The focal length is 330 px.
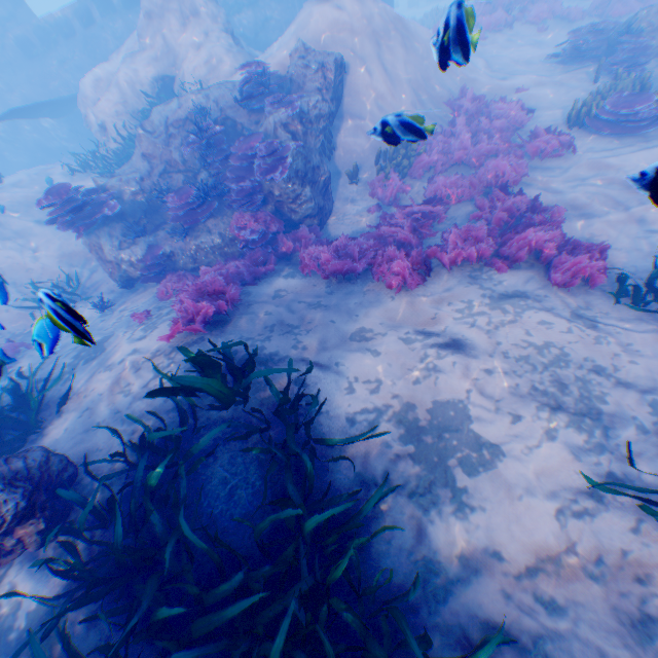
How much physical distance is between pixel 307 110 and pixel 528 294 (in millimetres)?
7498

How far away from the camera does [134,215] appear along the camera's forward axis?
9.66 m

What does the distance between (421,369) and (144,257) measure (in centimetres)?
797

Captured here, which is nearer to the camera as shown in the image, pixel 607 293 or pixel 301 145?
pixel 607 293

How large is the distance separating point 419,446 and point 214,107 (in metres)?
11.1

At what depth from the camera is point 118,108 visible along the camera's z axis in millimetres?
13070

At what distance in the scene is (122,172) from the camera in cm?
984

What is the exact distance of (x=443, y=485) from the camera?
4.01 metres

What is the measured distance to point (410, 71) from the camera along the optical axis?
1070cm

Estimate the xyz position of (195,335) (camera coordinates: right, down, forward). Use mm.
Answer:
(-2463, 124, 6086)

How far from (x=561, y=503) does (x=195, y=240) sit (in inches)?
359

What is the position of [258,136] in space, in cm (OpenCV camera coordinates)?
(-182, -498, 849)

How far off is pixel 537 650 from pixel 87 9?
28.4 metres

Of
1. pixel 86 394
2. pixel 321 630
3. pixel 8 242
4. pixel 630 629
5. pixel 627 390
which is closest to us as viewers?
pixel 321 630

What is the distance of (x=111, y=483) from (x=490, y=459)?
5.04 meters

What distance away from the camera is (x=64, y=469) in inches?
181

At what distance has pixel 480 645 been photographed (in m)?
2.96

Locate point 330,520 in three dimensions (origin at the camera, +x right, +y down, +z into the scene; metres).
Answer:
(0.02, 2.23, 3.82)

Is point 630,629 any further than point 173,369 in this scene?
No

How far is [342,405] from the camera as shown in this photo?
187 inches

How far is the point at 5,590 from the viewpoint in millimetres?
3988

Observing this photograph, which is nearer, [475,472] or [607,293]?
[475,472]

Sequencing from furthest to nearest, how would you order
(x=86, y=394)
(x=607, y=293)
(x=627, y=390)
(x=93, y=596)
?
(x=86, y=394) → (x=607, y=293) → (x=627, y=390) → (x=93, y=596)
